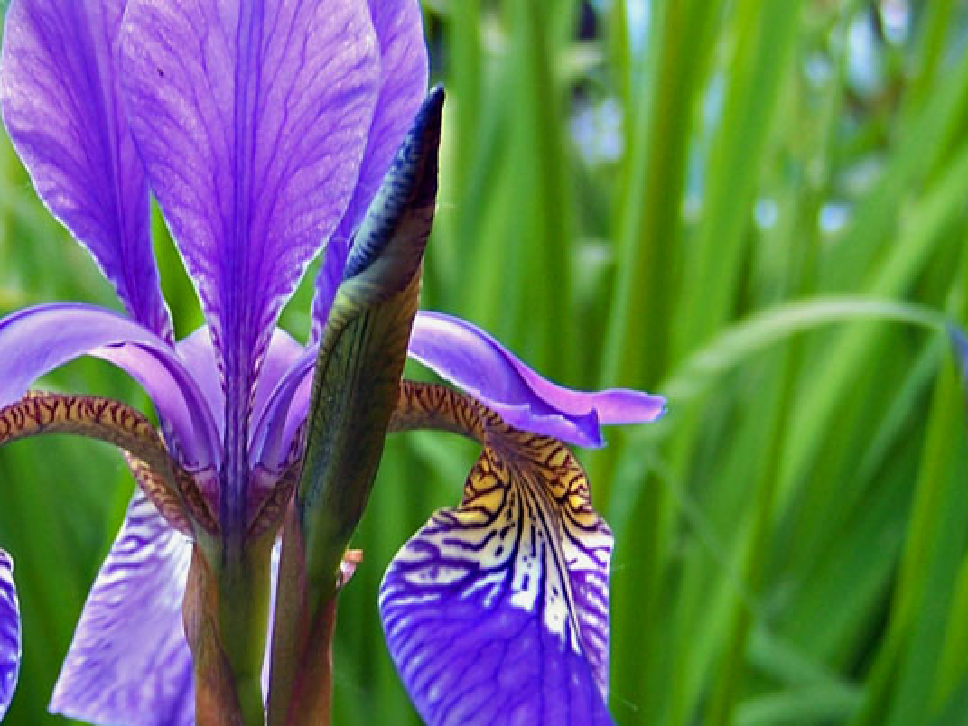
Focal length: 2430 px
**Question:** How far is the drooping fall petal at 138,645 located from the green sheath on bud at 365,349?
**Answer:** Around 6.6 cm.

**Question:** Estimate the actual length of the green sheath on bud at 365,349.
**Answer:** Around 4.6 cm.

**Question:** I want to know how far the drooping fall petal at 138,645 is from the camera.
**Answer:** Around 26.5 cm.

